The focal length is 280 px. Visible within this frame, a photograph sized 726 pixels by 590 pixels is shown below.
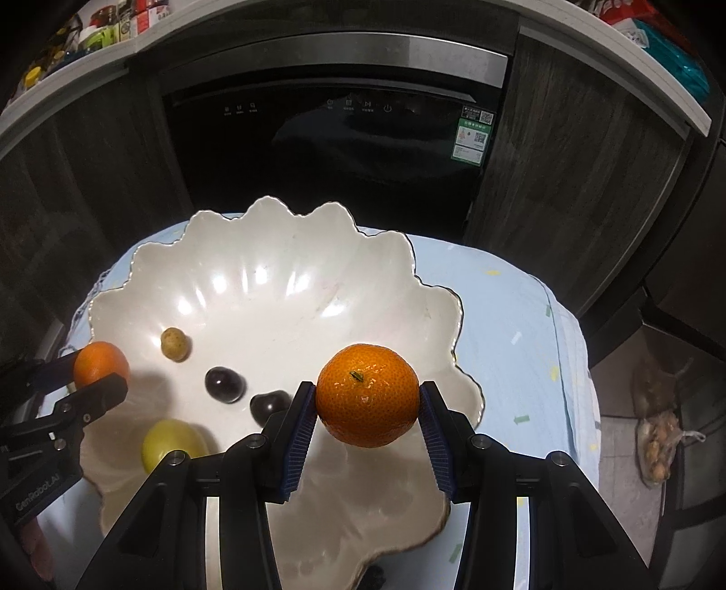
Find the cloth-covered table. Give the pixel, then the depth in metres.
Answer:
(513, 318), 0.231 metres

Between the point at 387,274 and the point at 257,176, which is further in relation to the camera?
the point at 257,176

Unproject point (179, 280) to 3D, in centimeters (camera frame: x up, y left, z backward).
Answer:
(2.9, 16.5, -20.5)

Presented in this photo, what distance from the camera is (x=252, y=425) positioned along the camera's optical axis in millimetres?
171

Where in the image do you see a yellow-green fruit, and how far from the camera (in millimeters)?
(170, 443), 118 millimeters

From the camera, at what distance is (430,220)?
440mm

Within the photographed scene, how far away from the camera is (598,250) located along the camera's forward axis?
0.363 m

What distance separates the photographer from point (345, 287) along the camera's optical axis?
220 mm

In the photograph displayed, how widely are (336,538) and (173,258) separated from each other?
0.242m

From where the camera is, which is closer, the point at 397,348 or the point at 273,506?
the point at 273,506

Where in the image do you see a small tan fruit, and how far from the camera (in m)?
(174, 344), 0.181 m

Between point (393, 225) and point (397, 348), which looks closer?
point (397, 348)

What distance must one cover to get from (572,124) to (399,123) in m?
0.246

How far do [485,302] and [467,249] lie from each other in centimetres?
7.5

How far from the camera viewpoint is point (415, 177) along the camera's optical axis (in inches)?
15.13

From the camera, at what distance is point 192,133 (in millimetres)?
373

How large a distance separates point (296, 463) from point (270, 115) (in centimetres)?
46.2

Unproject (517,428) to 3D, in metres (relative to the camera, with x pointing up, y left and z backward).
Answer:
(-0.087, -0.113, -0.177)

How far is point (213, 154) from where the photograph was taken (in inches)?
16.20

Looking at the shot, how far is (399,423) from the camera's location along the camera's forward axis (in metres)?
0.102

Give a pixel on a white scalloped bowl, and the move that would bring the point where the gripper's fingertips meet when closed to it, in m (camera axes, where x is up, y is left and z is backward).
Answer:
(295, 254), offset (0.085, 0.062, -0.098)
